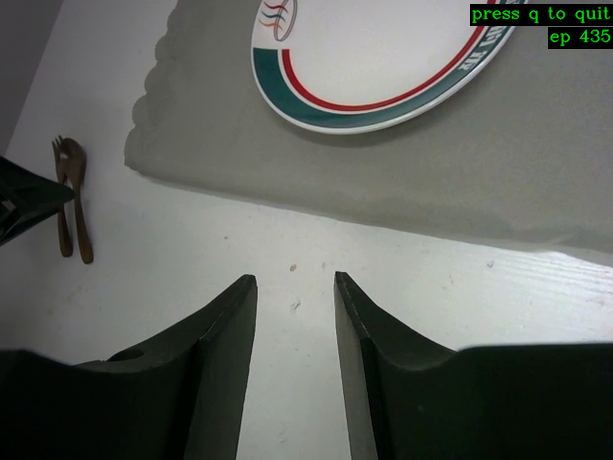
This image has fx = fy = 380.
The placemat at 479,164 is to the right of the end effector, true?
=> Yes
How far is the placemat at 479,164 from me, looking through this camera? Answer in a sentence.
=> The placemat at 479,164 has a depth from the camera of 22 centimetres.
